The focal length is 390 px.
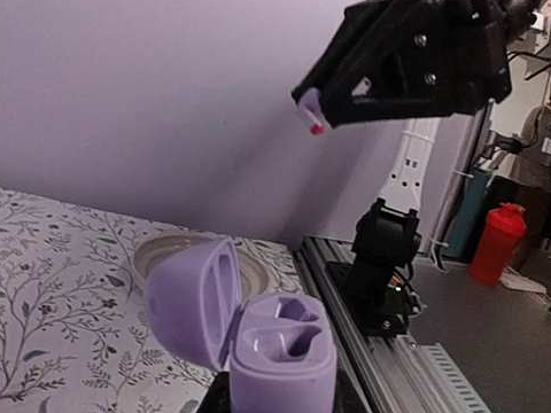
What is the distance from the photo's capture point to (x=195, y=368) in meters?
0.355

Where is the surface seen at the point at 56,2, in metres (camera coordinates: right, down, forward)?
(-0.387, -0.353, 0.549)

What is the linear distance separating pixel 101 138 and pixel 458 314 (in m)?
0.684

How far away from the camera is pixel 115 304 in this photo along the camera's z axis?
413 mm

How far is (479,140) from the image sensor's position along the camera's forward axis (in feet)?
2.418

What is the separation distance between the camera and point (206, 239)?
0.602 m

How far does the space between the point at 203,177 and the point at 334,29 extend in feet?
1.159

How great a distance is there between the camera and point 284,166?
709 millimetres

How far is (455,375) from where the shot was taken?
422 millimetres

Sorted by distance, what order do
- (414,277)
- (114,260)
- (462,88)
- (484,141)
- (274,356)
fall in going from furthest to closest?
1. (484,141)
2. (414,277)
3. (114,260)
4. (462,88)
5. (274,356)

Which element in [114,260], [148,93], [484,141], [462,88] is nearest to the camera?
[462,88]

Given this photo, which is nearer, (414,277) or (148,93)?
(148,93)

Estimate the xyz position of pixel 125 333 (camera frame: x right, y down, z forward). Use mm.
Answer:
(-156, 134, 376)

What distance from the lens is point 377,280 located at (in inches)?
21.16

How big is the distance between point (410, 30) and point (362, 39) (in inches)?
1.00

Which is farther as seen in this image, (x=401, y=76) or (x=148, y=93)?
(x=148, y=93)

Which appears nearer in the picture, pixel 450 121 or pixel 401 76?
pixel 401 76

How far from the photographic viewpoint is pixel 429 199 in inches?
30.84

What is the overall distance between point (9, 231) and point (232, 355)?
560mm

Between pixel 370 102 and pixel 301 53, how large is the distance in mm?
504

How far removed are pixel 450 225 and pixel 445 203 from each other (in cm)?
5.3

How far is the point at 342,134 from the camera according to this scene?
699 millimetres

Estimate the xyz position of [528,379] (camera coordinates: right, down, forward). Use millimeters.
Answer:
(348, 244, 429)
